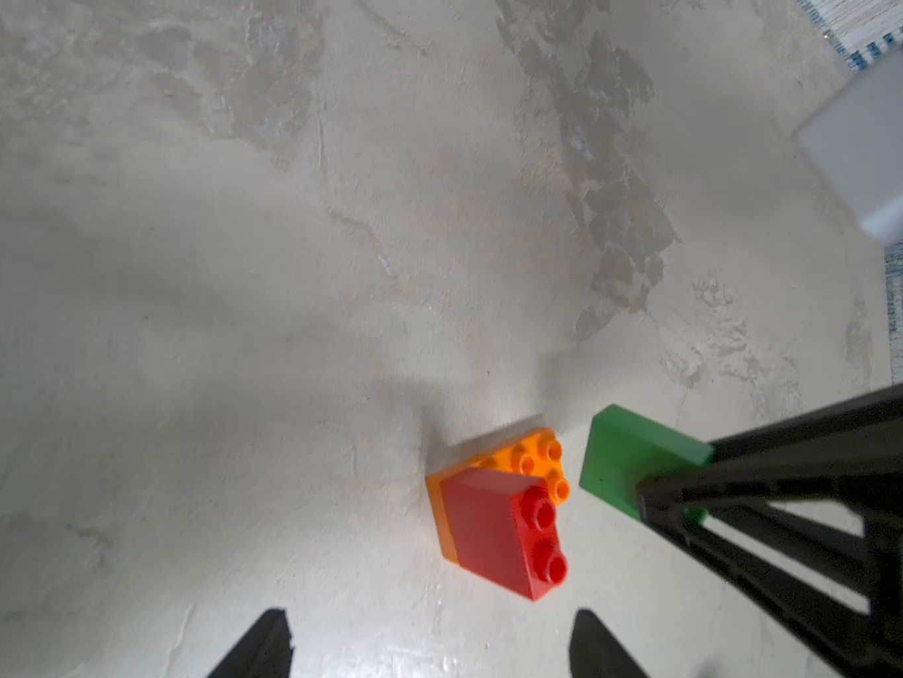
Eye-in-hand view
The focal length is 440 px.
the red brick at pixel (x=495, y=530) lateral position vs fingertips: right: 2 centimetres
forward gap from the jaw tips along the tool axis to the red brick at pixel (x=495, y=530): 4 centimetres
